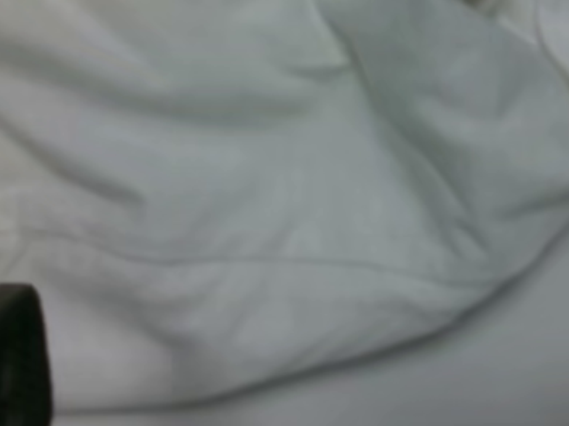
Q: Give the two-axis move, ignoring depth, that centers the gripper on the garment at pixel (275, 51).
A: Translate 2.1 centimeters left and 1.7 centimeters up.
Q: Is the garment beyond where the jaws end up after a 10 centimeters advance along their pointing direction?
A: No
